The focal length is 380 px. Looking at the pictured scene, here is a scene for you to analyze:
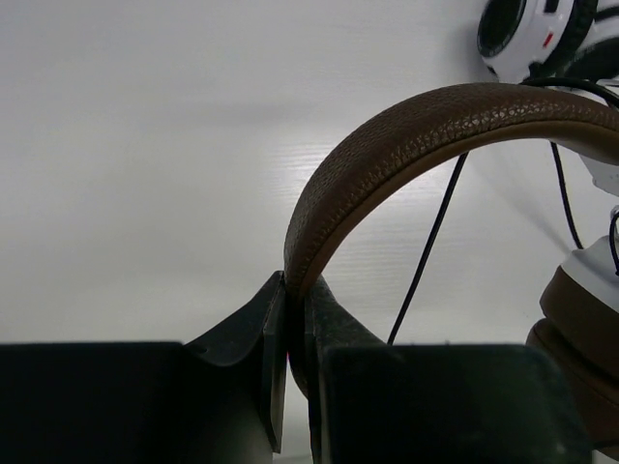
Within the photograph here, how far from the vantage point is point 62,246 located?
30.3cm

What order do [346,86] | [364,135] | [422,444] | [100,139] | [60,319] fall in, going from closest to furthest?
[422,444] < [364,135] < [60,319] < [100,139] < [346,86]

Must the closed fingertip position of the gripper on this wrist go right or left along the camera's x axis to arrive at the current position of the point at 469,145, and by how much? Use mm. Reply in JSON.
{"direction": "right", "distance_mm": 48}

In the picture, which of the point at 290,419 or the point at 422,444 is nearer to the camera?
the point at 422,444

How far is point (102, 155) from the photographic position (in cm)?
31.7

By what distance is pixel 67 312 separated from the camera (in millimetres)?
296

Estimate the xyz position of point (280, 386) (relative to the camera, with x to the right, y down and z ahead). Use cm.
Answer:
(-0.8, 3.9, 9.8)

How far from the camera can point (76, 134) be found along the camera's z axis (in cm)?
31.6

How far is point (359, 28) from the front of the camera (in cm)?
36.5

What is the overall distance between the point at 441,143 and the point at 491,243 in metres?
0.28

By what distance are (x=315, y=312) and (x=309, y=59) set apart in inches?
12.41

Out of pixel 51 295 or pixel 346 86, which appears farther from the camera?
pixel 346 86

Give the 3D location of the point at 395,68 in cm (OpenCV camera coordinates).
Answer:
(8.0, -16.3, 36.3)

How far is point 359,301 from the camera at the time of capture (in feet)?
1.07

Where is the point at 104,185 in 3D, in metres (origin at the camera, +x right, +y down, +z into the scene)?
(-0.173, -0.044, 0.314)

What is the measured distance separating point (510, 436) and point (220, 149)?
1.081 feet

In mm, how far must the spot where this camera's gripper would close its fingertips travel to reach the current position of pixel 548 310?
121

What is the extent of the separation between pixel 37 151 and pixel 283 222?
213 mm

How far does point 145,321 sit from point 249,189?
0.14 meters

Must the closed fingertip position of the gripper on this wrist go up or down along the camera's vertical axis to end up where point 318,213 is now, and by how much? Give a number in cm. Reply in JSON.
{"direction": "up", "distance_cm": 2.3}

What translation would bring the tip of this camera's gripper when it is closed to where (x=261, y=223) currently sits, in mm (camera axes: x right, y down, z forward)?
(-38, -28, 177)

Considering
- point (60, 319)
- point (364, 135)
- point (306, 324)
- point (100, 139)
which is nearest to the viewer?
point (306, 324)

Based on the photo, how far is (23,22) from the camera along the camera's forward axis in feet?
1.06

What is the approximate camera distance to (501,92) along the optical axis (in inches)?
4.08

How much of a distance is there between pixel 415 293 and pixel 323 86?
0.21m

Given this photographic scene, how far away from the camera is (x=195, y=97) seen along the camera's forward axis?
33.4 centimetres

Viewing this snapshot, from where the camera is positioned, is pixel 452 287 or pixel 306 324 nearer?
pixel 306 324
